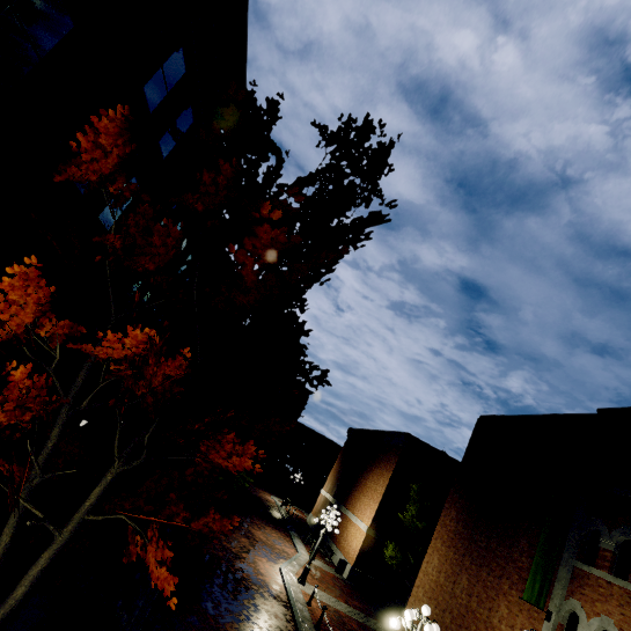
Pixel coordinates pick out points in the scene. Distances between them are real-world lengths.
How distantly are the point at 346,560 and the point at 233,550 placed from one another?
34.3 feet

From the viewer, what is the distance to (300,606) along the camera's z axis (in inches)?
599

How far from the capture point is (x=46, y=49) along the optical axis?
6.38 meters

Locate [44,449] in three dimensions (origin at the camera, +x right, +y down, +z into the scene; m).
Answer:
(-4.47, 2.22, 5.75)

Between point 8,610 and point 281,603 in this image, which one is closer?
point 8,610

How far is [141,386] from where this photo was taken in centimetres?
535

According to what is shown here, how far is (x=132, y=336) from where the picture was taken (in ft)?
16.4

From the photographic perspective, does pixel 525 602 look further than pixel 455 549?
No

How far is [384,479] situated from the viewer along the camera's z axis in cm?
2620

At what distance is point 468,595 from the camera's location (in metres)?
14.4

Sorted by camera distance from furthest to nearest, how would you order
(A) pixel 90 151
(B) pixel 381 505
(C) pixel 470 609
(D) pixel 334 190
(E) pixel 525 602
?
(B) pixel 381 505 → (C) pixel 470 609 → (E) pixel 525 602 → (D) pixel 334 190 → (A) pixel 90 151

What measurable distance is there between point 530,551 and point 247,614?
10.3 meters

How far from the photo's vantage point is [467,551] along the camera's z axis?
1570 cm

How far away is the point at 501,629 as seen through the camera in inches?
487

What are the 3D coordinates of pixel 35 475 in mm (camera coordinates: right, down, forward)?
(-4531, 2588, 5608)

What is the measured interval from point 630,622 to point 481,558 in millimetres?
5787

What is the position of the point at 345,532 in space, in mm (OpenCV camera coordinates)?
(2208, 16516, 27361)

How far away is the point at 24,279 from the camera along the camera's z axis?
472 centimetres

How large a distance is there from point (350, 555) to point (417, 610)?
1719cm

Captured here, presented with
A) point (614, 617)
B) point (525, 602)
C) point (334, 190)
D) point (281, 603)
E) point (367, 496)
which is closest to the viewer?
point (334, 190)

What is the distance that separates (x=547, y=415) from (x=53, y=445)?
1772cm

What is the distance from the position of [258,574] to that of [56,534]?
47.1ft

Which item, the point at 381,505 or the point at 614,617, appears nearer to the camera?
the point at 614,617
